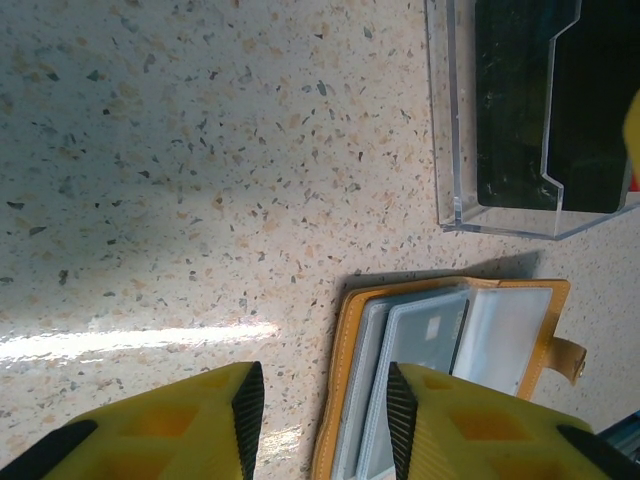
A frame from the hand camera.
**Question:** distance camera pixel column 341, row 176
I need it in centimeters. Format: JSON
**Answer:** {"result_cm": 14.6}

**Question:** Range to pixel column 87, row 422, in centimeters? Format: JSON
**Answer:** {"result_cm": 6.3}

**Question:** how far pixel column 341, row 176 from pixel column 606, row 271
I need it in centimeters. Format: JSON
**Answer:** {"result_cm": 28.4}

**Question:** I'd like to know the distance between pixel column 154, row 244 and pixel column 545, row 106. I need it in centimeters. Format: JSON
**Answer:** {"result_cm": 14.8}

**Question:** From the camera, how far is pixel column 545, row 106, in centimeters? Format: JSON
**Answer:** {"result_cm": 14.7}

**Question:** Looking from the camera, how much further away is pixel column 296, row 443 than pixel column 154, row 244, in centimeters? Format: JSON
**Answer:** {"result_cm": 5.7}

**Question:** Looking at this photo, is pixel column 377, row 465 or pixel column 606, row 271 farther from where the picture was taken? Format: JSON
**Answer:** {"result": "pixel column 606, row 271"}

